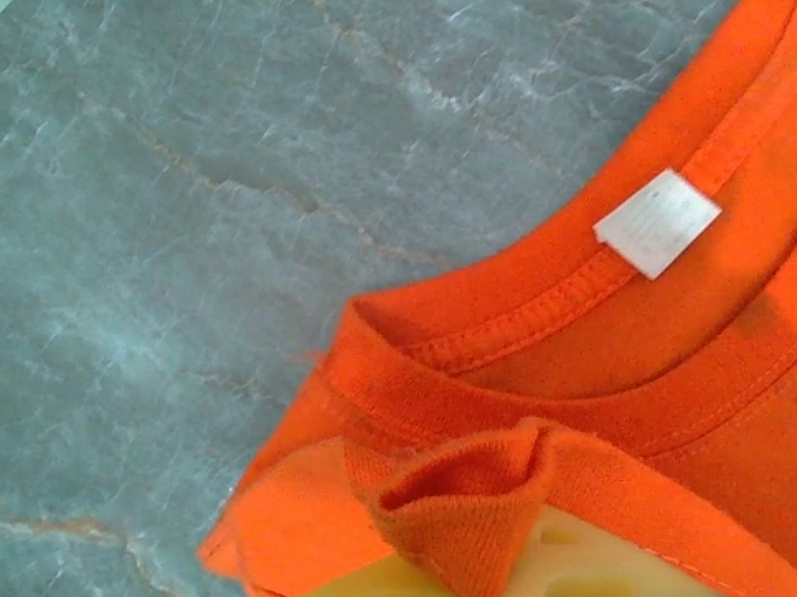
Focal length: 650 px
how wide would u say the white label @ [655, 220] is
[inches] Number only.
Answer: 1.1
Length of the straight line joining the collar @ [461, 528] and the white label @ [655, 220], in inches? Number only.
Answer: 4.9
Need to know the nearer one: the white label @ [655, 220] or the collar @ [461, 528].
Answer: collar
